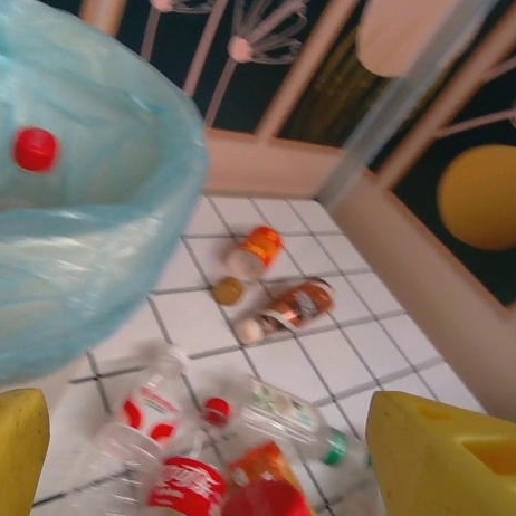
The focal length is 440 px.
In the OpenGL convention, where the camera looks down the negative z axis, which object has the more negative z value, the white cap seen at 246,328 or the red cap seen at 36,150?
Answer: the white cap
Of the white cap seen at 246,328 and the red cap seen at 36,150, how many sit further left in the photo than the red cap seen at 36,150: none or one?
Answer: none
After turning the printed photo 360 degrees, which side of the white cap seen at 246,328 is the red cap seen at 36,150 on, left or right?
Answer: left
Considering only the red cap seen at 36,150 and the white cap seen at 246,328, is the red cap seen at 36,150 in the background or the foreground?
Answer: the foreground
Discarding the one that sits lower in the picture, which of the red cap seen at 36,150 or the white cap seen at 246,328 is kept?
Answer: the red cap
